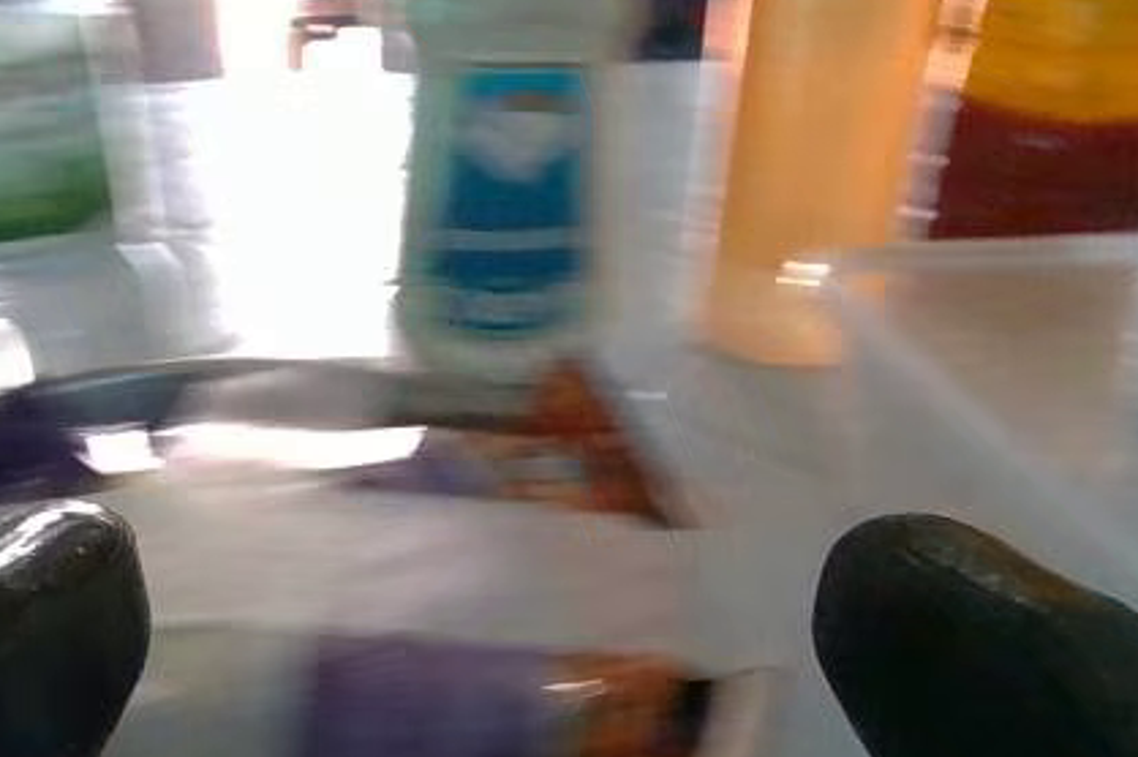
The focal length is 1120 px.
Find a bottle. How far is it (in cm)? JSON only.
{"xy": [524, 6], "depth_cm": 25.3}
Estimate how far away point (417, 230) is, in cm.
27.7
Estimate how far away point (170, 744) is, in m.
0.141
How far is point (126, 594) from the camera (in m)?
0.097
